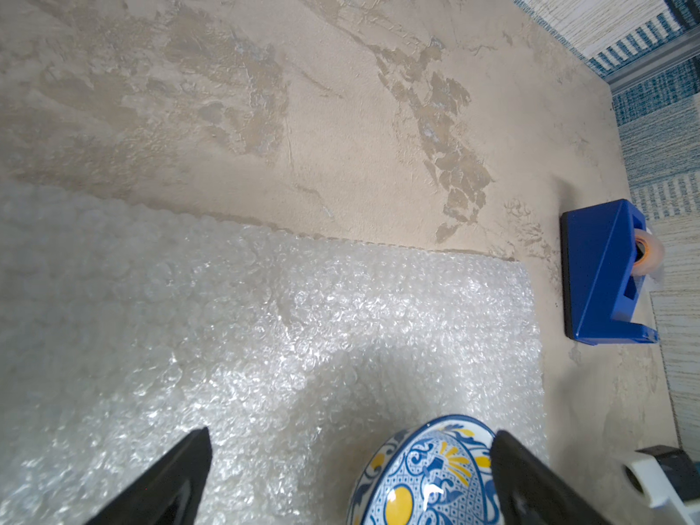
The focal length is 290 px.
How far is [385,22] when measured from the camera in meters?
0.246

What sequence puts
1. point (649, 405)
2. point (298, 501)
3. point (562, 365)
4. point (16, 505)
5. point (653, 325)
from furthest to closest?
point (653, 325)
point (649, 405)
point (562, 365)
point (298, 501)
point (16, 505)

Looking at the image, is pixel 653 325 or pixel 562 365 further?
pixel 653 325

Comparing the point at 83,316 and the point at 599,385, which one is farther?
the point at 599,385

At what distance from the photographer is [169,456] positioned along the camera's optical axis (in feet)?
0.269

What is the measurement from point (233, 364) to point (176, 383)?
0.026 meters

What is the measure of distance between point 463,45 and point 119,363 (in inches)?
14.90

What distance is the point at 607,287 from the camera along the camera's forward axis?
1.031 ft

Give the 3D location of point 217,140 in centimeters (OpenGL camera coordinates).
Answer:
(-7.5, 6.5, -16.8)

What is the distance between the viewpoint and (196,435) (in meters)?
0.091

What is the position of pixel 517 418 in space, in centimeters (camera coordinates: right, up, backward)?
(15.4, -13.4, -26.7)

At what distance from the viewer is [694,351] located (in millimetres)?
495

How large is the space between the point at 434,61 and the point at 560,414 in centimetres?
35.9

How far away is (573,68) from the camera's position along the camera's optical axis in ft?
1.534

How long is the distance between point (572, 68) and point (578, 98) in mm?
51

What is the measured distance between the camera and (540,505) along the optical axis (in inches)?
2.83

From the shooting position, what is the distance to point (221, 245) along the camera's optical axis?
6.41 inches

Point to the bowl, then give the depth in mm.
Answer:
(428, 477), 190 mm
